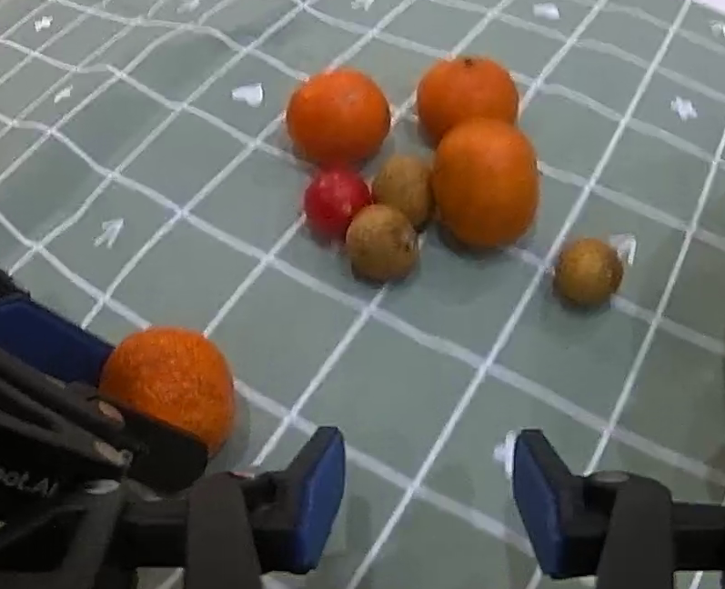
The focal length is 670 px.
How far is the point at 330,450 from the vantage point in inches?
4.92

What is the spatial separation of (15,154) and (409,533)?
0.26 metres

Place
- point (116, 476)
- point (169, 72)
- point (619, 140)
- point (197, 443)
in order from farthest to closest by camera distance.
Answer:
point (169, 72) → point (619, 140) → point (197, 443) → point (116, 476)

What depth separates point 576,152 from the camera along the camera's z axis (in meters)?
0.29

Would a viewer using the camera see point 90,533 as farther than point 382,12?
No

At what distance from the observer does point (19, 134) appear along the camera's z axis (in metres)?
0.32

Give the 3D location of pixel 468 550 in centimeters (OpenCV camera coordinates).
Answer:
(3.1, 7.9, 19.8)

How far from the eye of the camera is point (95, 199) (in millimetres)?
293

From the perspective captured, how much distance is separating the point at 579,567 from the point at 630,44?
322mm

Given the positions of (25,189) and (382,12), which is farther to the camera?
(382,12)

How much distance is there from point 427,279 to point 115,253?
0.13m

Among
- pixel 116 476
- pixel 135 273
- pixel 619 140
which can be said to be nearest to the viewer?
pixel 116 476

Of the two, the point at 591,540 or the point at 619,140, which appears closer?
the point at 591,540

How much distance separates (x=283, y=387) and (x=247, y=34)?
0.708 ft

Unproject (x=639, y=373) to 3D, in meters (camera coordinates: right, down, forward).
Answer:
(0.097, 0.028, 0.227)

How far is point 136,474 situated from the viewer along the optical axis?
16.4 centimetres

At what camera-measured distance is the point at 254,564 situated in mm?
74

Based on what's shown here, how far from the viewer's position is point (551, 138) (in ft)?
0.97

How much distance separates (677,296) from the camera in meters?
0.24

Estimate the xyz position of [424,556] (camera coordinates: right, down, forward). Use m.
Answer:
(0.018, 0.080, 0.198)

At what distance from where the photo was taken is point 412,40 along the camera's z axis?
13.58 inches

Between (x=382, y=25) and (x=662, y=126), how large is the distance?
16.0 cm

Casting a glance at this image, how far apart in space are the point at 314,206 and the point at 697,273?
15.3 cm
